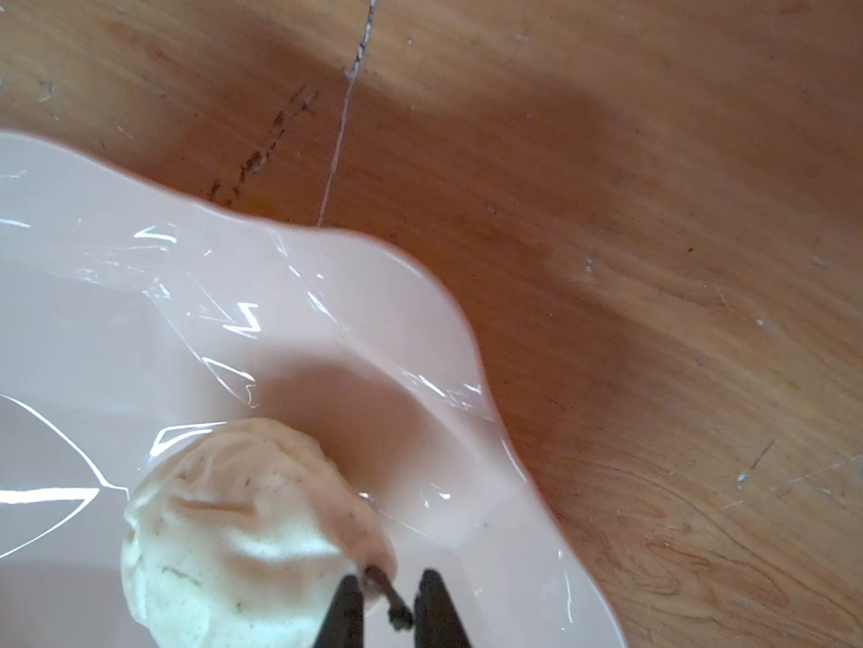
How far laterally do the gripper fingers have to travel to be aligned with the pale pink fruit bowl at x=24, y=249?
Answer:
left by 9.6 centimeters
Up or down, going by the wrist camera, to point the end effector at the pale pink fruit bowl at x=24, y=249?
Answer:
up
